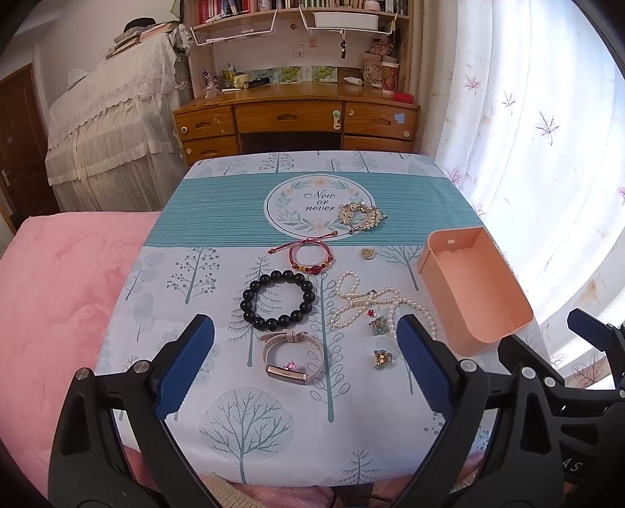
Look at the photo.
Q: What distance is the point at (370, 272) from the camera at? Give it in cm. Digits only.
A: 32.6
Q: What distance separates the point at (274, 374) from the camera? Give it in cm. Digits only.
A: 21.7
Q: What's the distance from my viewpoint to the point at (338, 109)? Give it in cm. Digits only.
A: 92.0
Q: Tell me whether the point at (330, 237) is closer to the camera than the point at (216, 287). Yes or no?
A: no
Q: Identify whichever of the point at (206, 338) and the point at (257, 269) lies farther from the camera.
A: point at (257, 269)
